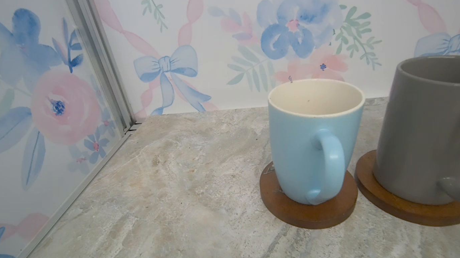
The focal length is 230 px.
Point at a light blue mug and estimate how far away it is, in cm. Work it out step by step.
Location: (312, 161)
Opposite edges: (270, 141), (355, 141)
Span in the image = 355 - 270 = 85 px
Real span ~ 7.3 cm
Depth = focal length * real span / span in the image = 230 * 7.3 / 85 = 19.8 cm
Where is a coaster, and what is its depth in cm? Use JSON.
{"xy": [325, 215], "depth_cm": 22.7}
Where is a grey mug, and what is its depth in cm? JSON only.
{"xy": [453, 94], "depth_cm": 16.8}
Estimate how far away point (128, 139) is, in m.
0.436
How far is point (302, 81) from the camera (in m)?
0.241
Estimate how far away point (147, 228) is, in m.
0.256
